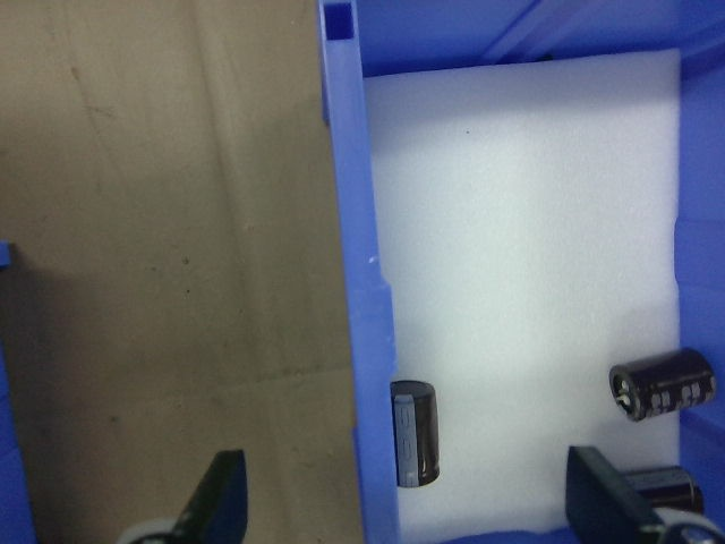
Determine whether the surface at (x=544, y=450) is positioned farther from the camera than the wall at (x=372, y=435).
yes

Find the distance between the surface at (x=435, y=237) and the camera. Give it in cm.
28.6 cm

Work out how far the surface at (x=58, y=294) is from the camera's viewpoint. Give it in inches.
11.5 in

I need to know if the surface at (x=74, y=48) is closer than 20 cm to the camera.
no

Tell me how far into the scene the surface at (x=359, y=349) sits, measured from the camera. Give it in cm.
17.1 cm

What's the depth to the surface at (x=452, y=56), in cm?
25.9 cm

